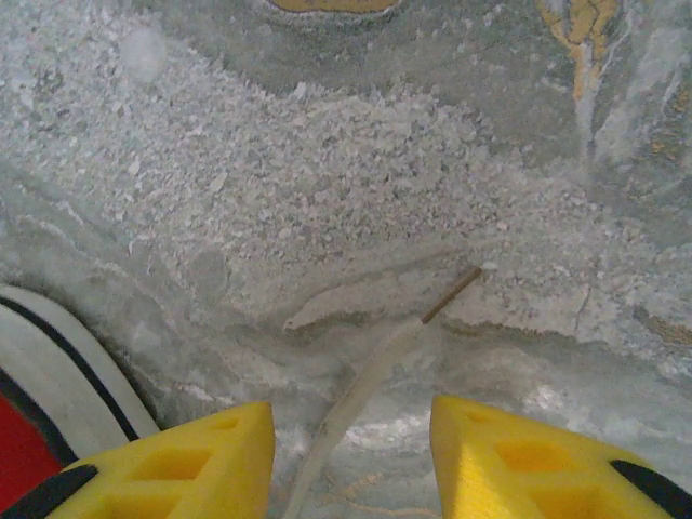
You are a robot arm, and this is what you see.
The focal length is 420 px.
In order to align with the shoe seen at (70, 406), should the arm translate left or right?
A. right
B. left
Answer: B.
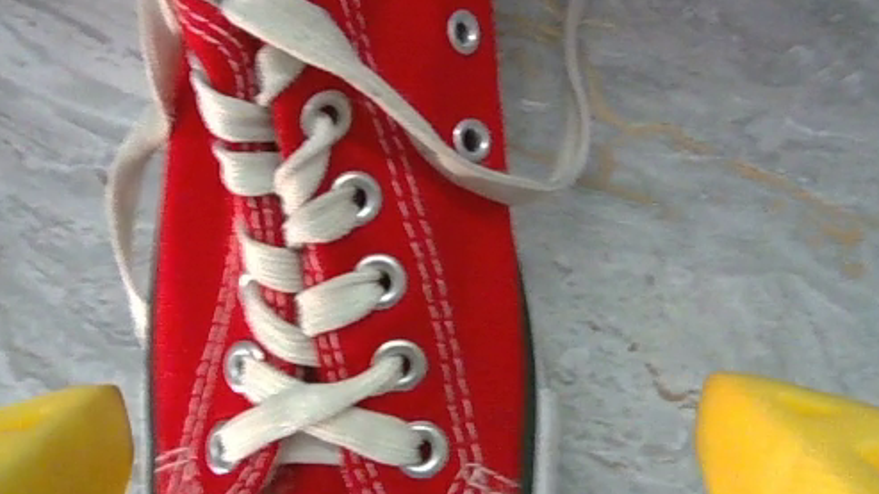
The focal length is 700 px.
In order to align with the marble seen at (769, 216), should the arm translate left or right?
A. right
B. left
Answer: A.
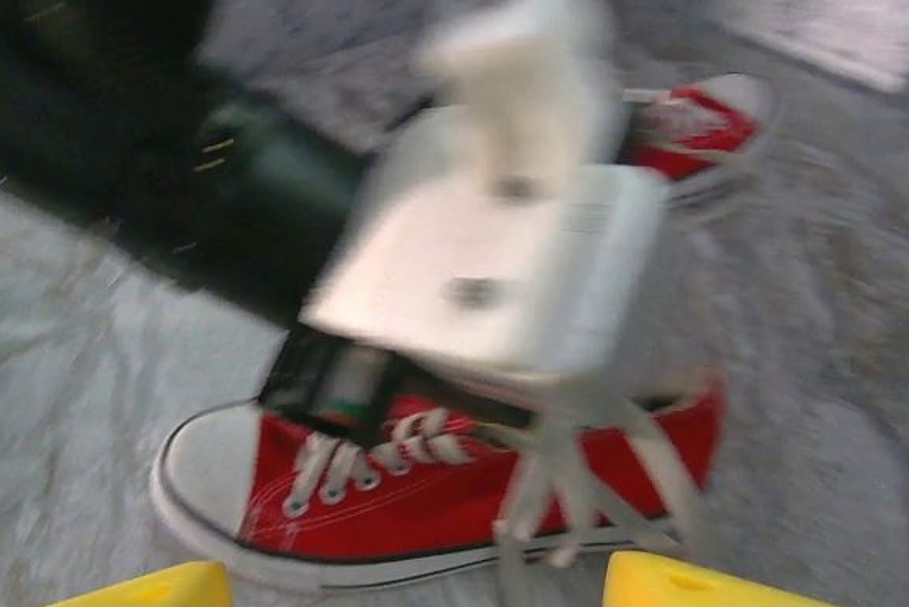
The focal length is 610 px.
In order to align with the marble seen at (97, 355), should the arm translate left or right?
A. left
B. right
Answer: A.
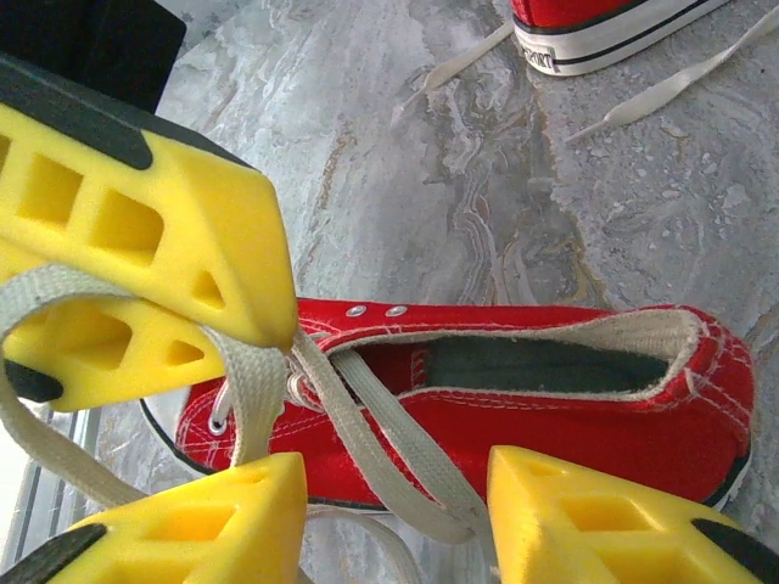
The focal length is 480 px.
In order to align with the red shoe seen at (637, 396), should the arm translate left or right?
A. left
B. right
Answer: B.
